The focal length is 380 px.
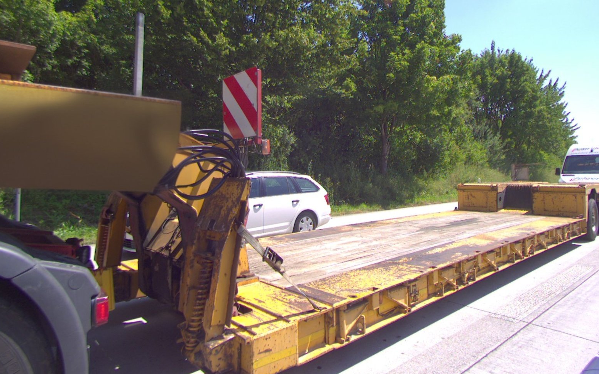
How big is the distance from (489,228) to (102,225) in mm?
5447

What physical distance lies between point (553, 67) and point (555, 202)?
38.8 m

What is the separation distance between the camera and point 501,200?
9399mm

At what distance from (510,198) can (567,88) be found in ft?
120

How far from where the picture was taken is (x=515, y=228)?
6002mm

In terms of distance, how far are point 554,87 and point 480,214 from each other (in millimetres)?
39688

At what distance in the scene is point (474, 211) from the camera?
28.9 feet

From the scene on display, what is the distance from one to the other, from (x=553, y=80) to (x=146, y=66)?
151 ft

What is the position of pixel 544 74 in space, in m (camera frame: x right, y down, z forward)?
(25.22, -11.27, 39.00)

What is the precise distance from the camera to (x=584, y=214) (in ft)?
25.4

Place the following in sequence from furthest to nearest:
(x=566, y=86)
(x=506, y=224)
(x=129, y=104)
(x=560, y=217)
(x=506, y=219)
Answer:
1. (x=566, y=86)
2. (x=560, y=217)
3. (x=506, y=219)
4. (x=506, y=224)
5. (x=129, y=104)

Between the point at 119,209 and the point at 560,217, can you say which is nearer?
the point at 119,209

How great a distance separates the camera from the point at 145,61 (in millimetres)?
2393

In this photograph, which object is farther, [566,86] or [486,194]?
[566,86]

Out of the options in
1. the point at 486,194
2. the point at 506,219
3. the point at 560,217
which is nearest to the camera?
the point at 506,219

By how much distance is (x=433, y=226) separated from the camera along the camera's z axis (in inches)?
254

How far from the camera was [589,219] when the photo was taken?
25.8 feet

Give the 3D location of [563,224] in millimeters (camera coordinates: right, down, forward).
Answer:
(4529, 612, 6624)

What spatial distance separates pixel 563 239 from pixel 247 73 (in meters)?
6.71

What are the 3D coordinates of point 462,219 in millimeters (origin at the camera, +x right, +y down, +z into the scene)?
(3072, 575, 7258)

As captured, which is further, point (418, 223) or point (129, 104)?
point (418, 223)

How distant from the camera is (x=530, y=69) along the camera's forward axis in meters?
33.8

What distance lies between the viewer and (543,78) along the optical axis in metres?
38.1
